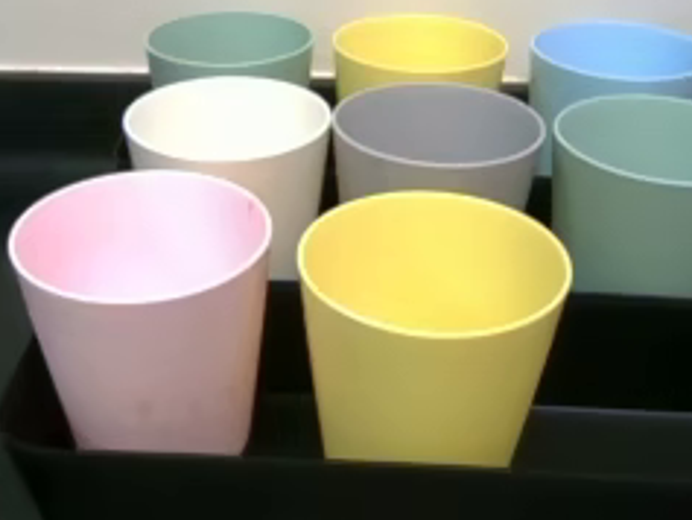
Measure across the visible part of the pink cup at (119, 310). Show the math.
Physical span ≈ 7.1 cm
Edge pixels: (28, 307), (264, 315)
Span in the image = √((264 - 28)² + (315 - 307)²) = 236 px
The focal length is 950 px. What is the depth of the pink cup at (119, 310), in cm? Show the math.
Depth = focal length · physical span / span in the image = 950 · 7.1 / 236 = 28.6 cm
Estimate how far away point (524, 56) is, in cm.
55.7
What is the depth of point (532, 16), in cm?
54.9
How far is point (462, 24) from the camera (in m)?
0.502
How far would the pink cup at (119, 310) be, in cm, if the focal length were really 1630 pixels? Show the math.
Depth = focal length · physical span / span in the image = 1630 · 7.1 / 236 = 49.0 cm
